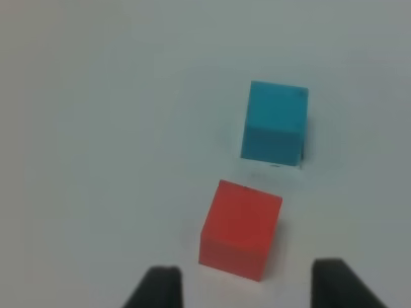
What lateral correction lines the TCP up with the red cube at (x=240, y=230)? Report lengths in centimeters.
1.6 centimeters to the right
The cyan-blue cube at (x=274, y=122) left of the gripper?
nope
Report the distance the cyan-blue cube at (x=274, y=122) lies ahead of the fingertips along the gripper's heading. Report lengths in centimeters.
28.1 centimeters
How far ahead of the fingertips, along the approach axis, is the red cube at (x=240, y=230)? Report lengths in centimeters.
21.4 centimeters
